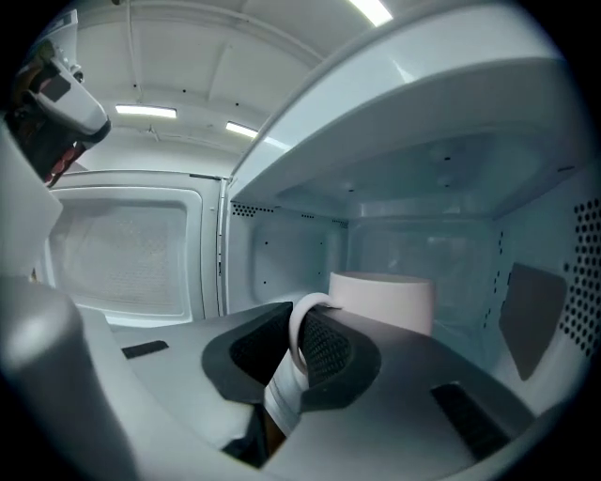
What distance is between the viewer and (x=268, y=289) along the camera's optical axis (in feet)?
0.700

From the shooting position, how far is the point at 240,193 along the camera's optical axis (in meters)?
0.139

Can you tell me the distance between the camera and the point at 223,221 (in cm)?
17.0

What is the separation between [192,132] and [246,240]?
13.321 feet

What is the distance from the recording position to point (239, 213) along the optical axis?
175 mm

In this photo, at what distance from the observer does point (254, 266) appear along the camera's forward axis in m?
0.195

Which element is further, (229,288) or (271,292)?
(271,292)

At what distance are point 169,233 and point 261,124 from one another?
349.2 cm

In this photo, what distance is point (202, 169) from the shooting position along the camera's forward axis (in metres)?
3.020

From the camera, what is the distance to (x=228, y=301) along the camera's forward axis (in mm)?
169

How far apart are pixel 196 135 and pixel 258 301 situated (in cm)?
407.1

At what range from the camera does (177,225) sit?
0.474ft

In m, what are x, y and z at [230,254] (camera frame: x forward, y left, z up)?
(0.172, 0.086, -0.023)

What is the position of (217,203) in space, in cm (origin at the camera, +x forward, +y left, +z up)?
(16.5, 10.2, 4.2)

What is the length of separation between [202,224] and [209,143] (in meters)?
3.982

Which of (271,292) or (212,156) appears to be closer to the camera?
(271,292)

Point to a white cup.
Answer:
(383, 298)

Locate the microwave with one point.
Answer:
(423, 187)

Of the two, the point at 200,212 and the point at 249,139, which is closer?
the point at 200,212
